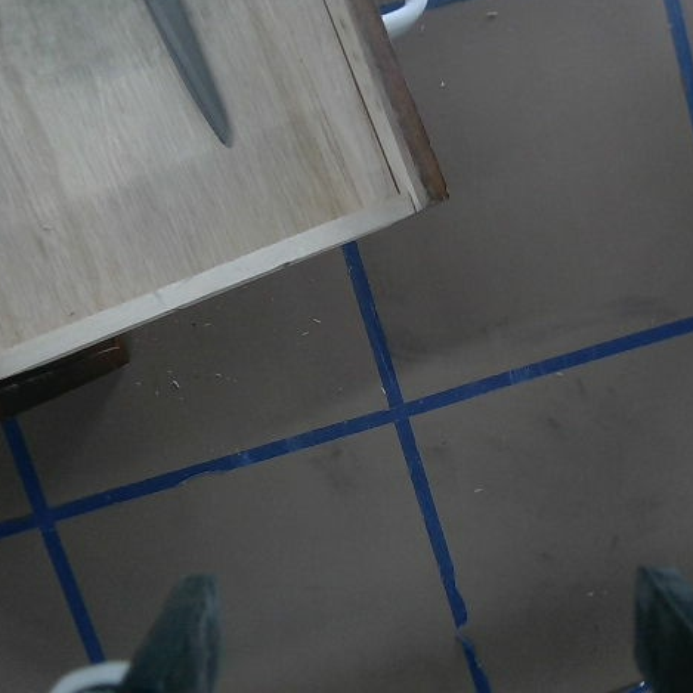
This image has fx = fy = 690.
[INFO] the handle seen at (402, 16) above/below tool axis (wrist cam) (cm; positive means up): 18.2
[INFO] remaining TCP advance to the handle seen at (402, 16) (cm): 15.3
